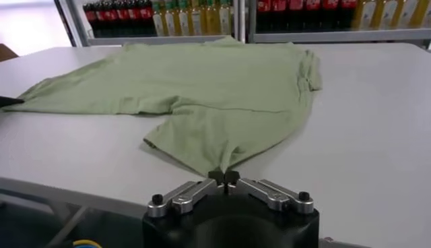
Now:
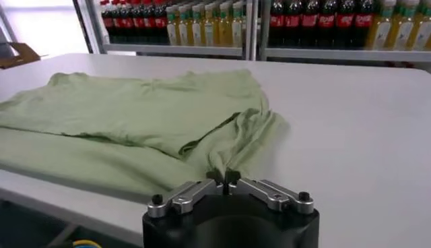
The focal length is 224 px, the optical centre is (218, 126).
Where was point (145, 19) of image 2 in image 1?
[130, 11]
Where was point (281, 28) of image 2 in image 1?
[269, 13]
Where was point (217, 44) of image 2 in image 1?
[205, 33]
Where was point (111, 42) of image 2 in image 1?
[95, 37]
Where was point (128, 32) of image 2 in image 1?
[112, 24]
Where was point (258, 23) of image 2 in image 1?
[246, 9]
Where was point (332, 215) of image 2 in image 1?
[337, 179]
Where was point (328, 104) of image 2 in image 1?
[323, 79]
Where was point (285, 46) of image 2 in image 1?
[274, 31]
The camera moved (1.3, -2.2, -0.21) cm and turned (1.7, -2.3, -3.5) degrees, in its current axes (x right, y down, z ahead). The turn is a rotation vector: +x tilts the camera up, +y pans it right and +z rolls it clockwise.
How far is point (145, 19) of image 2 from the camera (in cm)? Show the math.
In image 1: (130, 11)
Lens distortion: small
Without the rotation = (130, 11) rotated by (-1.7, 2.3, 3.5) degrees = (148, 16)
Disparity in x = 148 − 145 = 3 px, too small to triangulate
Estimated depth ≈ 123.1 cm
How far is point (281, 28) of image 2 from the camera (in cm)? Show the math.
In image 1: (269, 13)
Lens distortion: small
Without the rotation = (269, 13) rotated by (-1.7, 2.3, 3.5) degrees = (284, 24)
Disparity in y = 24 − 28 = -4 px, too small to triangulate
Estimated depth ≈ 104.6 cm
